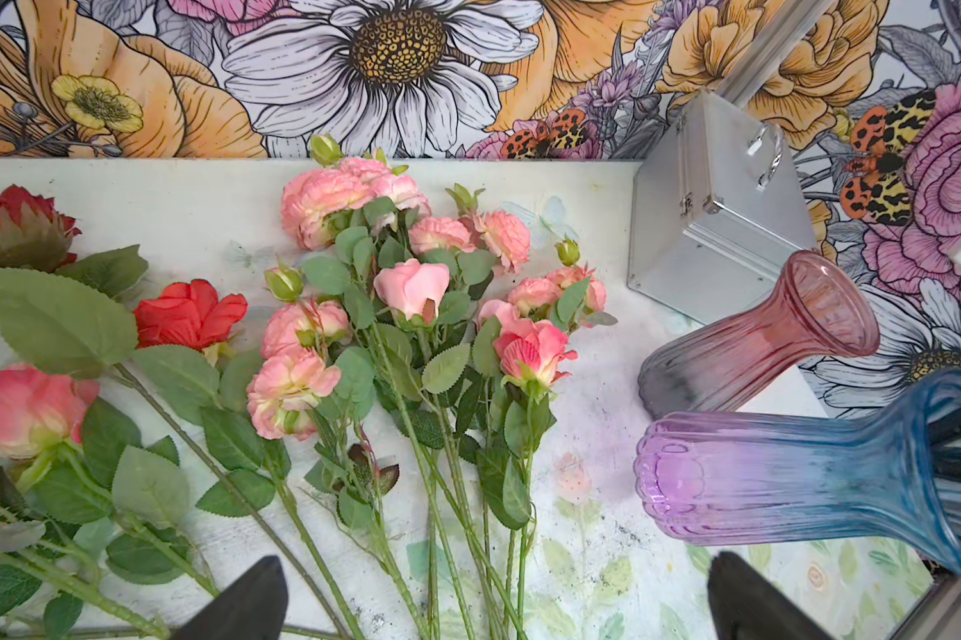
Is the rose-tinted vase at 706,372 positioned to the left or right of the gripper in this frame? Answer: Right
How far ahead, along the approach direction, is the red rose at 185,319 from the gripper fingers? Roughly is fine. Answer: About 24 centimeters
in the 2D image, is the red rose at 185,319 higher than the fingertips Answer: Yes
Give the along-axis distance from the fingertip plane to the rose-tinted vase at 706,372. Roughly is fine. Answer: About 33 centimeters
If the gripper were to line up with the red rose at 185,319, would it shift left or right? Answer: Left
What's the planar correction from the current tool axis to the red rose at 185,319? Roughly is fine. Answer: 24 centimeters left / 5 centimeters down
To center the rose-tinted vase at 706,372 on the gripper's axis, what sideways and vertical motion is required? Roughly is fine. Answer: 21 centimeters right / 15 centimeters down
